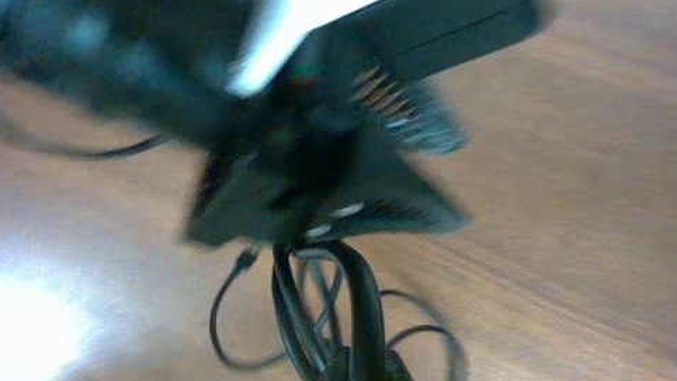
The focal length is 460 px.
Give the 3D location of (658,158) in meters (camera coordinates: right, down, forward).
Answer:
(0.352, -0.036, 0.477)

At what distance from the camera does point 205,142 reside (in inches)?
5.58

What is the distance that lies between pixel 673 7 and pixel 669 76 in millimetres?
96

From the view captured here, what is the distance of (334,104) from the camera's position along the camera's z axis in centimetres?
14.4

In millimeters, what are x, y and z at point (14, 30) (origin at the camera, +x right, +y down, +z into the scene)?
(-79, -39, 118)

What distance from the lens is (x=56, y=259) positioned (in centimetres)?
52.3

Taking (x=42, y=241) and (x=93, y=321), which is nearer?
(x=93, y=321)

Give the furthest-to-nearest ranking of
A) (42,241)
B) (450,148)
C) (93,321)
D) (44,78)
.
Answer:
(42,241)
(93,321)
(450,148)
(44,78)

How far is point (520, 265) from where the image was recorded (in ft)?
1.51

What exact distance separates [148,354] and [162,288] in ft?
0.22

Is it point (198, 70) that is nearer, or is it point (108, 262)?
point (198, 70)

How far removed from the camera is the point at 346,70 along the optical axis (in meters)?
0.15

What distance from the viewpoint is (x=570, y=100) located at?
1.666 feet

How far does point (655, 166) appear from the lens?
0.47 m

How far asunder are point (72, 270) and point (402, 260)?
1.189 feet

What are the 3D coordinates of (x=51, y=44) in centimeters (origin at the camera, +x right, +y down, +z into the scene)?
(-7.2, -3.7, 12.0)

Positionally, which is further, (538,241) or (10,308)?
(10,308)

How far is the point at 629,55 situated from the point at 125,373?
66.2 centimetres

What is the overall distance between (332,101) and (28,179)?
1.796ft

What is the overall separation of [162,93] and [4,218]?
21.04 inches

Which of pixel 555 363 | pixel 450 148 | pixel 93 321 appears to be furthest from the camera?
pixel 93 321

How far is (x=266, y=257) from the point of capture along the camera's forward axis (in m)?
0.50

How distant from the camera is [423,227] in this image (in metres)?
0.18
